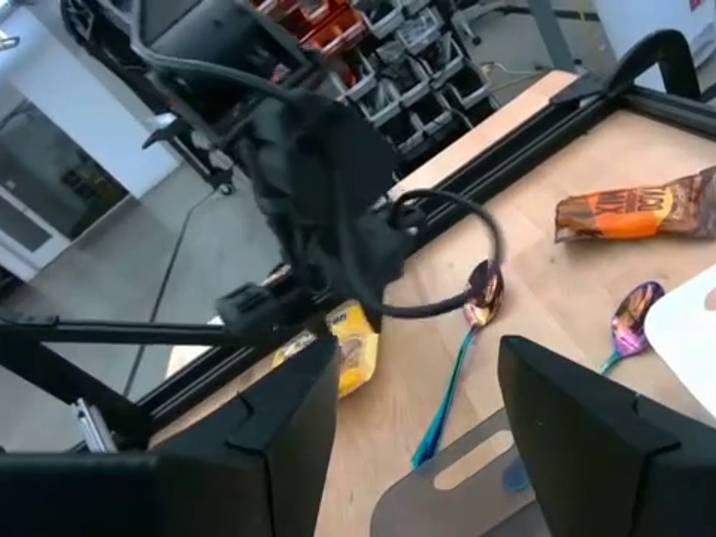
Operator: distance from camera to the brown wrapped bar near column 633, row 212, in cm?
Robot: 38.9 centimetres.
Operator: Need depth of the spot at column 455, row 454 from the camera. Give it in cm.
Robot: 36.2 centimetres.
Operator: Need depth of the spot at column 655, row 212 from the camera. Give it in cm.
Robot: 37.8 centimetres.
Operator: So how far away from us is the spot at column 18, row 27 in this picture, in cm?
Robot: 418.4 centimetres.
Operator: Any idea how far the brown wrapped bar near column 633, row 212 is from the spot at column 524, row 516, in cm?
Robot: 25.3 centimetres.
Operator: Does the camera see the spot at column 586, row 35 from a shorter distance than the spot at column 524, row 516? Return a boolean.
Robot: False
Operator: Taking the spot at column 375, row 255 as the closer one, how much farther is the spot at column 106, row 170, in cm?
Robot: 450.6 centimetres.
